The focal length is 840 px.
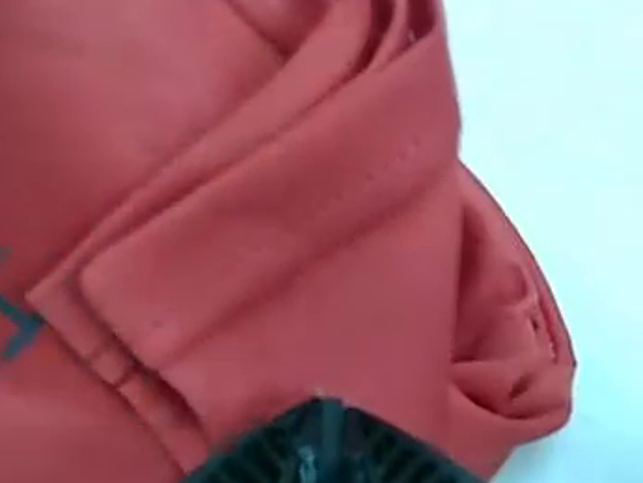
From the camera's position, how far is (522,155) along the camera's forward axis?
0.18m

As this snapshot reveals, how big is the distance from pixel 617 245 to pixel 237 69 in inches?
3.45

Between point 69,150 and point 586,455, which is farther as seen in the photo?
point 586,455

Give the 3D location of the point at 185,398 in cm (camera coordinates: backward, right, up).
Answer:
(-14.8, -2.4, -2.7)

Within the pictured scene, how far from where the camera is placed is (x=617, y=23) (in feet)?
0.57

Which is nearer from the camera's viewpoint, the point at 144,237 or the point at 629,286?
the point at 144,237

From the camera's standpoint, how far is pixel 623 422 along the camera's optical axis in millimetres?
179

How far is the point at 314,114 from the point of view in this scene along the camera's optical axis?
0.15 m

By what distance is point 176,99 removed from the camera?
150 millimetres

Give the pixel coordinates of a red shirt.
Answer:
(71, 140)

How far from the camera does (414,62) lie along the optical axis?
0.491 ft

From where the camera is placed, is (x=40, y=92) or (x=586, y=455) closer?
(x=40, y=92)

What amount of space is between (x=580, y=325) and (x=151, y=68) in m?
0.10

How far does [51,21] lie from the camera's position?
0.483 ft

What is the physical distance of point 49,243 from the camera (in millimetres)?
150

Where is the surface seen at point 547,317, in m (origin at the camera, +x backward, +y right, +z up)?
(-0.161, 0.044, -0.015)

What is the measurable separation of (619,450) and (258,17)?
0.386ft

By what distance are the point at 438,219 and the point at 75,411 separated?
73 mm
